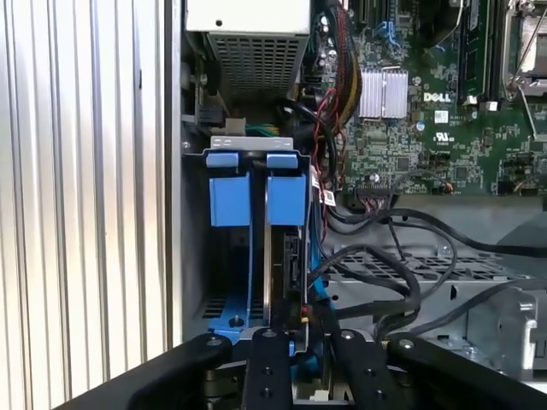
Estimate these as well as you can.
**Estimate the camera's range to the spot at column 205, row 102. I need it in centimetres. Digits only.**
20.2

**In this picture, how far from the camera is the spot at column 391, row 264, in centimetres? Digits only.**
28.0

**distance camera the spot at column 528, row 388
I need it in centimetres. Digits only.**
7.8

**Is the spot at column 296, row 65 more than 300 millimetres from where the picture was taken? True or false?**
False

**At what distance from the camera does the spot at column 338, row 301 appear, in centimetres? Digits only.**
25.0

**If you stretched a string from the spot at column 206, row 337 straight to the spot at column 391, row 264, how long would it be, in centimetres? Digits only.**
21.0

